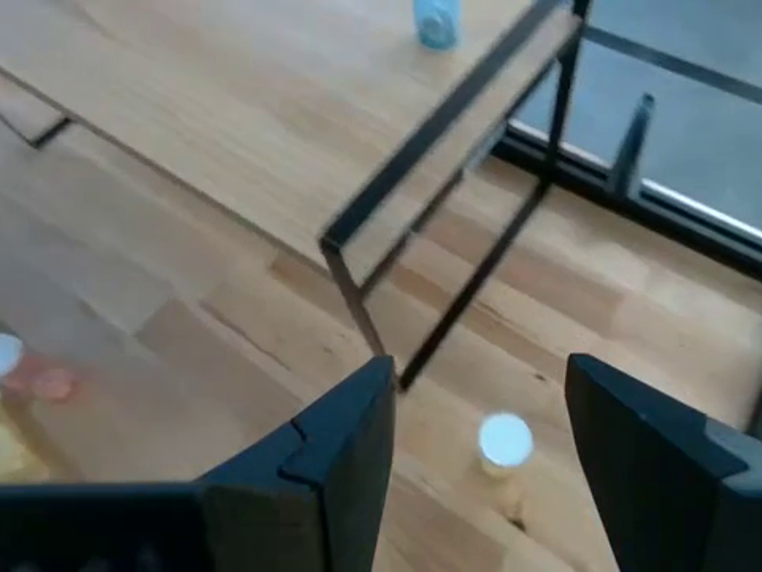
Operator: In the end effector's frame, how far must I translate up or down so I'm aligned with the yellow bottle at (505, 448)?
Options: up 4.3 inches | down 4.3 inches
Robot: down 4.3 inches
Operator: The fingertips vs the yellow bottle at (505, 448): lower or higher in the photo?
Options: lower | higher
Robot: higher
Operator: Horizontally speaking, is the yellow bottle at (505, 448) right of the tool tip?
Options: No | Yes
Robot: Yes
